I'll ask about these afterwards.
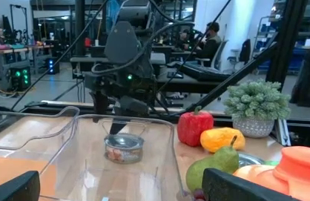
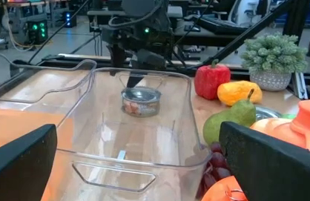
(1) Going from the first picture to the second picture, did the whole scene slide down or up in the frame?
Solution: up
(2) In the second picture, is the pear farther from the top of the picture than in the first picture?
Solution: no
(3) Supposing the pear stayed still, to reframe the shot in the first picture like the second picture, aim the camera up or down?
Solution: down
